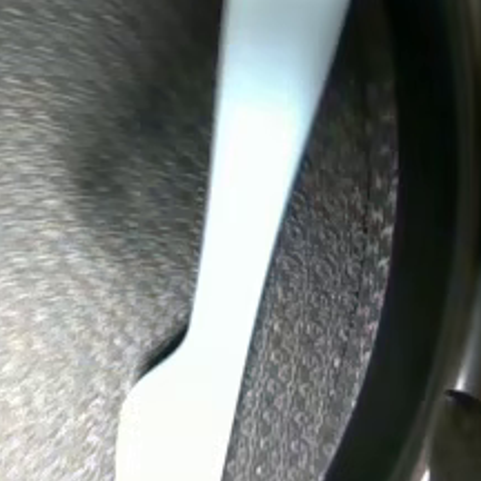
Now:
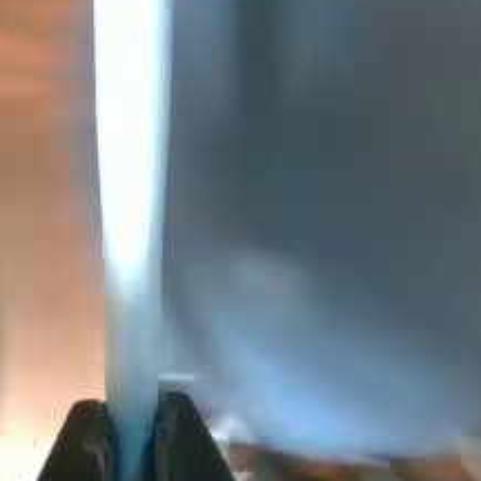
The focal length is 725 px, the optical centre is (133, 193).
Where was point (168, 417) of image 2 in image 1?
on the gripper
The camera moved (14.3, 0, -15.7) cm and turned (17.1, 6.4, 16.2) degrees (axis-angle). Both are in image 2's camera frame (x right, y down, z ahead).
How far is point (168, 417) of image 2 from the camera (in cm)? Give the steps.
Same point in image 1: it moves with the camera, so can't triangulate
Depth by eye ≈ 8.7 cm
